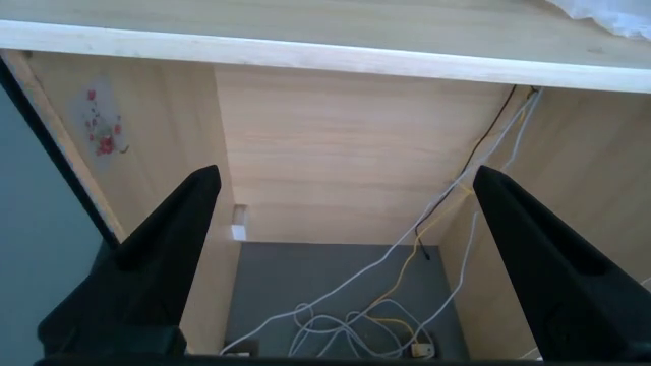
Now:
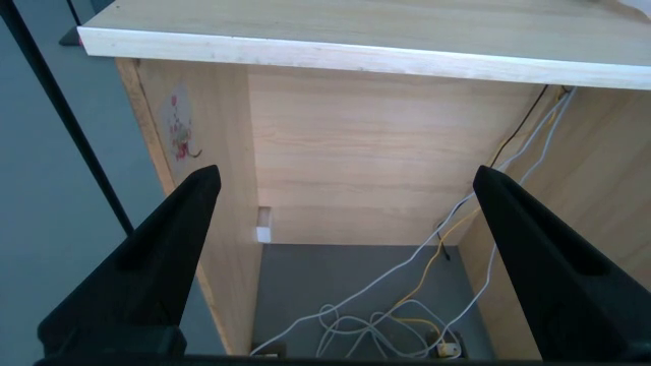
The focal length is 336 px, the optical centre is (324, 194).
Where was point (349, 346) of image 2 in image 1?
[322, 345]
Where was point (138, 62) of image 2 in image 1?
[29, 54]
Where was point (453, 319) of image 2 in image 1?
[427, 319]
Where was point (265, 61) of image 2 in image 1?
[147, 54]
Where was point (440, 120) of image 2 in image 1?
[411, 119]
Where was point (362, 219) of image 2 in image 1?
[339, 217]
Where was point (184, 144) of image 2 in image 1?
[108, 140]
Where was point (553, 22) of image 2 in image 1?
[456, 16]
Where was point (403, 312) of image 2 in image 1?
[378, 312]
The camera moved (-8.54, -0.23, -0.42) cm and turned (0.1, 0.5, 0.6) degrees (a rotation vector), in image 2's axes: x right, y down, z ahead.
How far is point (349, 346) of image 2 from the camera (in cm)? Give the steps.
Match in image 1: (322, 345)
Lens distortion: small
Corrected for the turn = (322, 345) rotated by (-0.1, -0.5, -0.6) degrees = (321, 346)
Shift in x = 321 − 349 = -28 px
Pixels from centre = 321 − 324 = -3 px
Depth = (focal length × move right − pixels from centre × move ahead) / shift = (336 × (-8.54) − (-3) × (-0.42)) / (-28) = (-2869.44 − 1.26) / (-28) = -2870.7 / (-28) = 102.5 cm
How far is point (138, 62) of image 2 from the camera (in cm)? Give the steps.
Match in image 1: (29, 54)
Lens distortion: small
Corrected for the turn = (29, 54) rotated by (-0.1, -0.5, -0.6) degrees = (23, 57)
Shift in x = 23 − 138 = -115 px
Pixels from centre = 23 − 324 = -301 px
Depth = (focal length × move right − pixels from centre × move ahead) / shift = (336 × (-8.54) − (-301) × (-0.42)) / (-115) = (-2869.44 − 126.42) / (-115) = -2995.86 / (-115) = 26.1 cm
